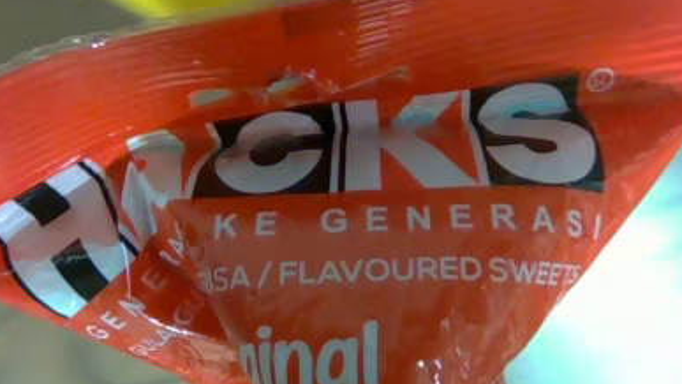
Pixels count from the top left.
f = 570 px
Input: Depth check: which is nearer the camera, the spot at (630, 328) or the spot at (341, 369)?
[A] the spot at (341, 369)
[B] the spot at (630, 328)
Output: A
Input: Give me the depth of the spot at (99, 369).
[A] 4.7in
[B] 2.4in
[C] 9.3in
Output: C
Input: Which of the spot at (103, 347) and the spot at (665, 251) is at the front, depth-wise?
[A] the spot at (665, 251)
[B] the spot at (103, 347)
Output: A
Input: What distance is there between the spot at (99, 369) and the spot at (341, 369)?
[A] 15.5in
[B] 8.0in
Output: B
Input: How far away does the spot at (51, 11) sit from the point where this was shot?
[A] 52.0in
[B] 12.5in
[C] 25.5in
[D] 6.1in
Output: D
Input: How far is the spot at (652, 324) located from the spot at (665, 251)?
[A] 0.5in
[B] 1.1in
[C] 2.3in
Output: B
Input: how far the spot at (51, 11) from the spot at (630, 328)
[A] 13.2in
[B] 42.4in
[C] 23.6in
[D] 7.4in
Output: D
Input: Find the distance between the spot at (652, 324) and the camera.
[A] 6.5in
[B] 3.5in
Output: A
